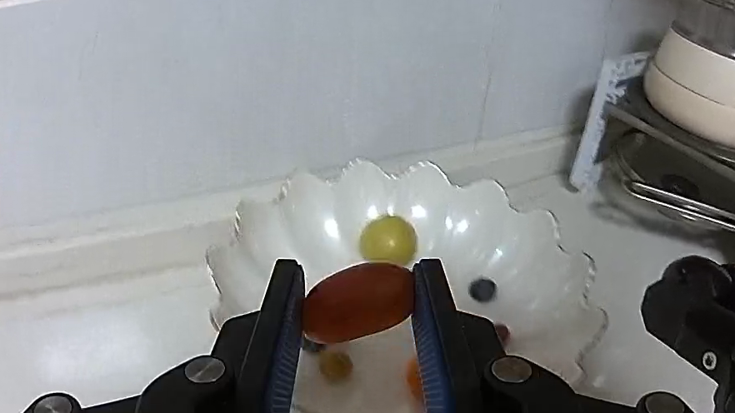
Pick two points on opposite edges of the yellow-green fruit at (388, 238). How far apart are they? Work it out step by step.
True span: about 4.8 cm
Edge pixels: (360, 235), (417, 242)
Apparent span = sqrt((417 - 360)^2 + (242 - 235)^2) = 57 px
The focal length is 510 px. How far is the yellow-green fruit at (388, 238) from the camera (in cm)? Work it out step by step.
Distance = focal length * true span / apparent span = 510 * 4.8 / 57 = 42.9 cm
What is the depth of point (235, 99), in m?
0.40
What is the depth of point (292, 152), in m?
0.45
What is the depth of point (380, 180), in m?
0.47
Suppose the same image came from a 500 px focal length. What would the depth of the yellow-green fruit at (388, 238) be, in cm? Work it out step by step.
Distance = focal length * true span / apparent span = 500 * 4.8 / 57 = 42.1 cm
